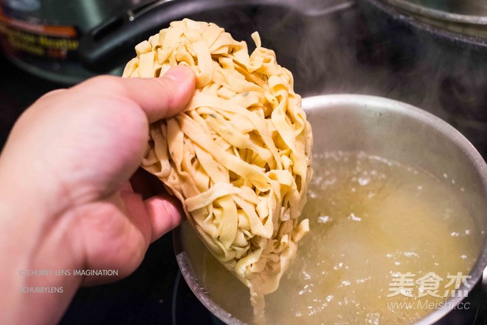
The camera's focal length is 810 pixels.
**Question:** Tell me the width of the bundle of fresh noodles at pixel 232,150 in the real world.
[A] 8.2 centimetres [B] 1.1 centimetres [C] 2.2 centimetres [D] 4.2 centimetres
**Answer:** A

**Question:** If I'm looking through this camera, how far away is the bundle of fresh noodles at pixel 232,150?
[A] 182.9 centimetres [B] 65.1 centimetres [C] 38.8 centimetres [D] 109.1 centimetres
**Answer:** C

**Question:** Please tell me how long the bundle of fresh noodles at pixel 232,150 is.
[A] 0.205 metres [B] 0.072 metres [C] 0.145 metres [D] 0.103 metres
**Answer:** C

